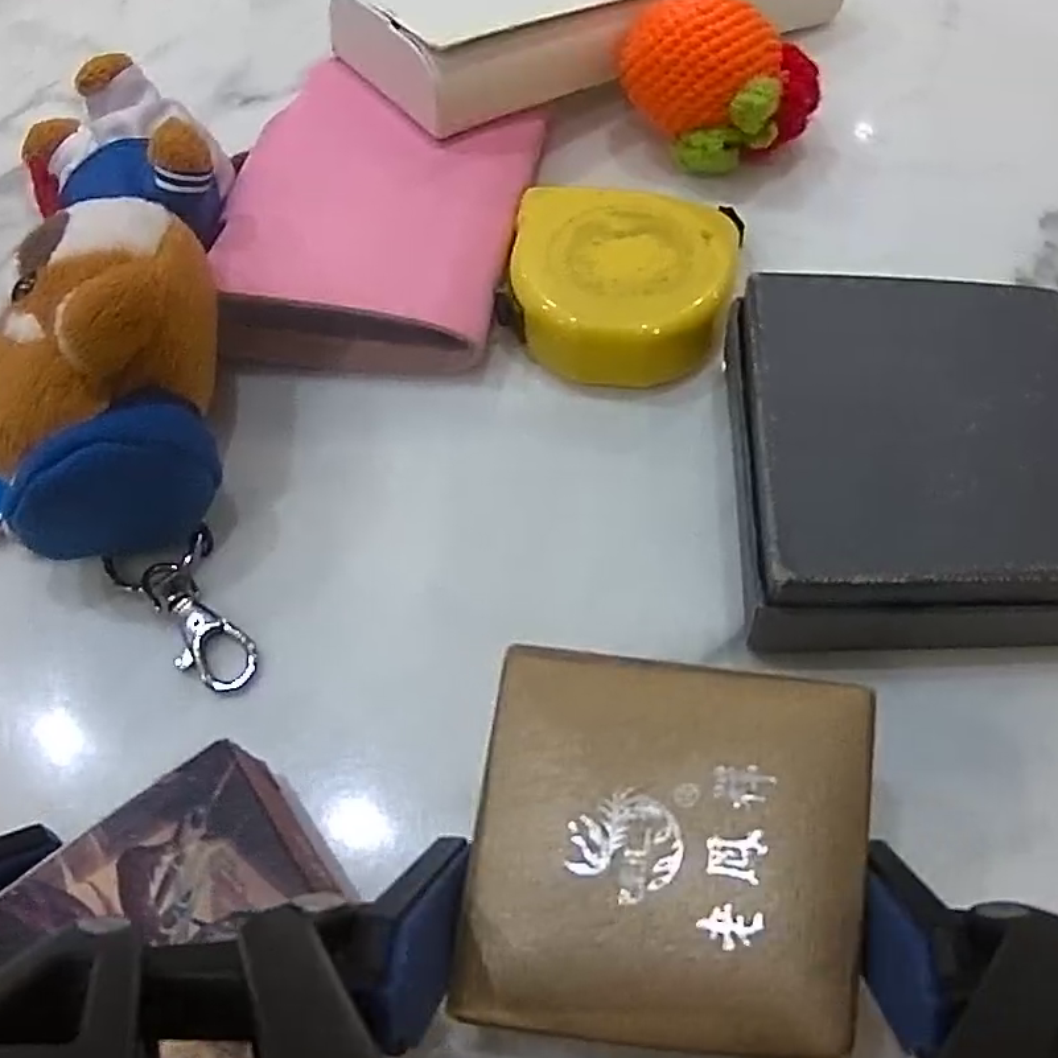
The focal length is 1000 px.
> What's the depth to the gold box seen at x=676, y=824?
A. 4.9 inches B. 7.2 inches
A
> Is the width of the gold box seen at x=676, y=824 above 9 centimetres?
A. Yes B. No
B
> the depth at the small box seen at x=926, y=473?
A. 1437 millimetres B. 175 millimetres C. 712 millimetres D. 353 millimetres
B
